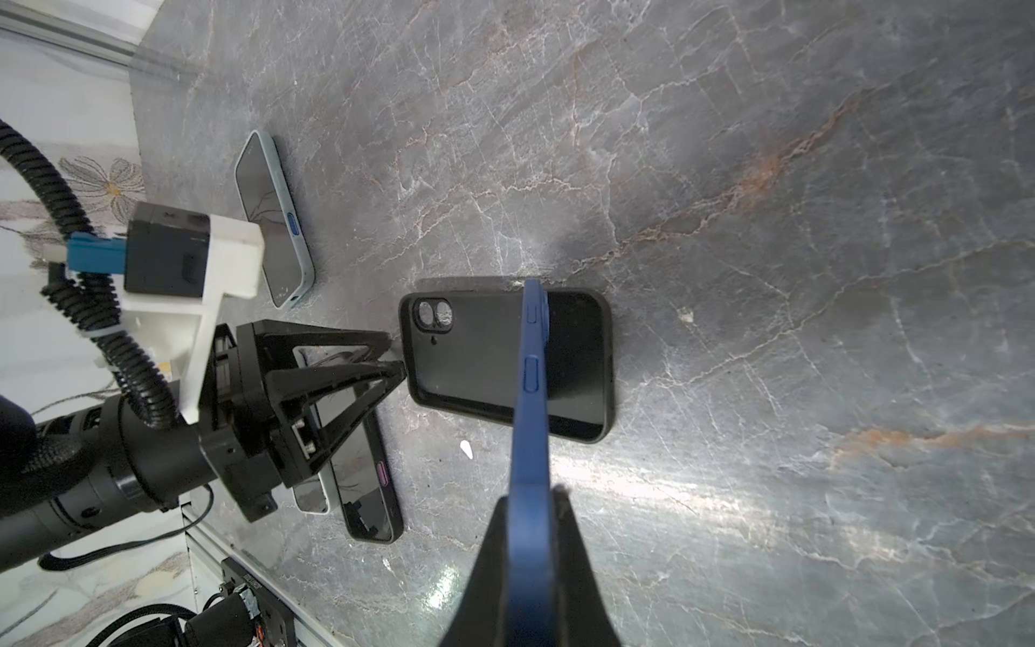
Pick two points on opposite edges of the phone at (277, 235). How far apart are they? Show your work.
Physical size ≈ 15.5 cm
Edges: (247, 140), (298, 301)
Size in pixels = sqrt((298 - 247)^2 + (301 - 140)^2) = 169 px
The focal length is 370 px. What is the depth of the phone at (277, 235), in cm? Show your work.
Distance from the camera = focal length * physical size / size in pixels = 370 * 15.5 / 169 = 33.9 cm
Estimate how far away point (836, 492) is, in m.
0.139
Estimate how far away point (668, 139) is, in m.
0.159
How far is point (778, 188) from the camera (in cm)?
14.0
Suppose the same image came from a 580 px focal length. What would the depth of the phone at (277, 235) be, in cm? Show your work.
Distance from the camera = focal length * physical size / size in pixels = 580 * 15.5 / 169 = 53.2 cm
